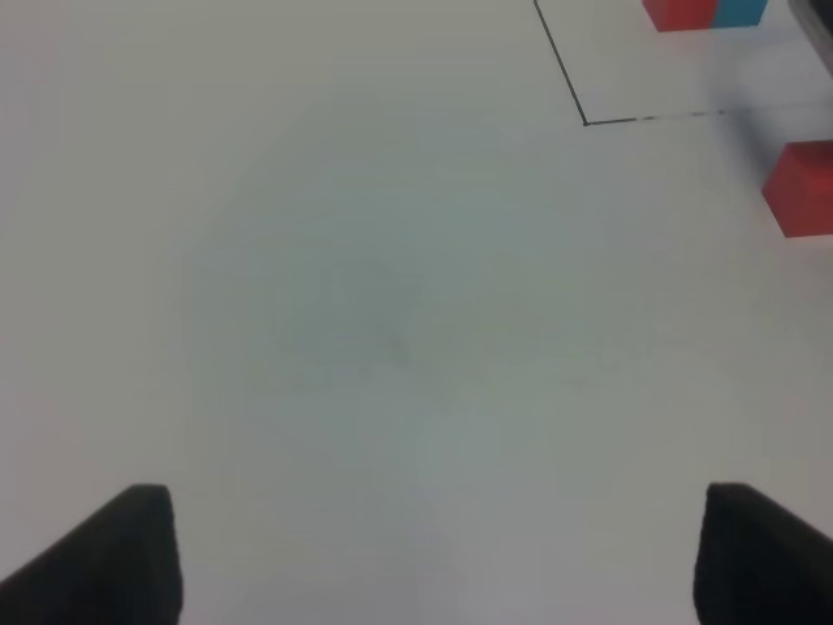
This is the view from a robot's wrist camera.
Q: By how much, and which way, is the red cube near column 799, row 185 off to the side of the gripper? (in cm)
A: right: 21.4
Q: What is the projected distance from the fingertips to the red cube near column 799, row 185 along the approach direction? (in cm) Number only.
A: 34.7
